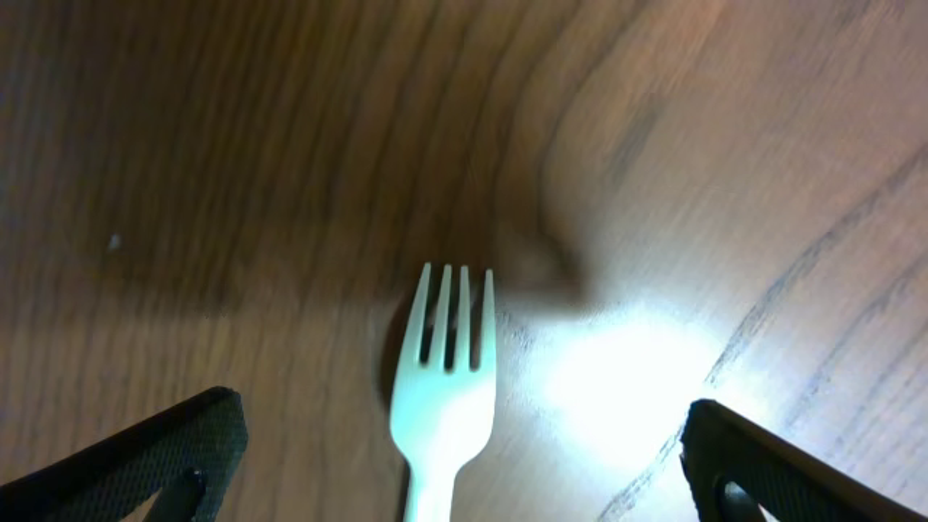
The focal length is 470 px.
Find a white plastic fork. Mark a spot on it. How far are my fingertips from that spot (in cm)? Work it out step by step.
Where the fingertips would meet: at (458, 431), depth ≈ 9.5 cm
White plastic fork: at (442, 400), depth ≈ 11.5 cm
Ahead = object depth - fingertip depth = 11.5 - 9.5 = 2.0 cm
Right of the fingertips ≈ -0.4 cm
Down from the fingertips ≈ 0.0 cm
Straight-line distance = √(ahead² + right² + down²) = √(2.0² + (-0.4)² + 0.0²) = 2.0 cm
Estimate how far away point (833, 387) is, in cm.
12.7
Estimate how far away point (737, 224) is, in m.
0.116
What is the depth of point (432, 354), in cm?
11.6
